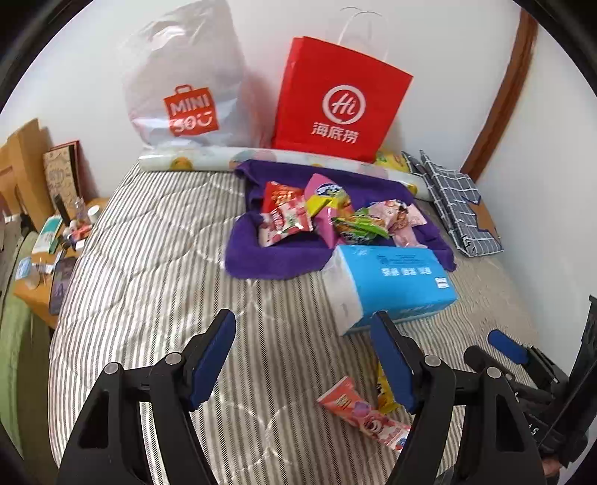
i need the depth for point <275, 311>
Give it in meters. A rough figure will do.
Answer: 0.24 m.
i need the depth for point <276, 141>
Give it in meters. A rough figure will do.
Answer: 0.42 m.
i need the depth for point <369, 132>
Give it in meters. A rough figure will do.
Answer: 0.42 m.
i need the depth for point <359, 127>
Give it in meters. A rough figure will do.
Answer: 0.41 m.
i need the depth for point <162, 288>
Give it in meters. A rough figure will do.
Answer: 0.22 m.
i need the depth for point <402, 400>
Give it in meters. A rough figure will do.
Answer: 0.07 m.
